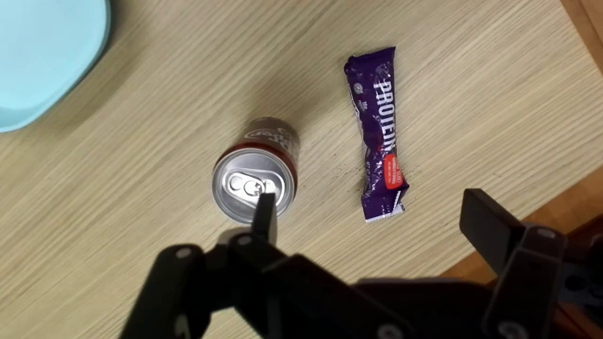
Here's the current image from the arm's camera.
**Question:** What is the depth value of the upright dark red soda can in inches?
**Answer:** About 8.7 inches from the camera.

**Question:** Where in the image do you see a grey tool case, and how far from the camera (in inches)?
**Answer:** I don't see a grey tool case.

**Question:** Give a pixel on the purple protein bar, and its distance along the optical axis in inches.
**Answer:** (x=377, y=127), 11.2 inches

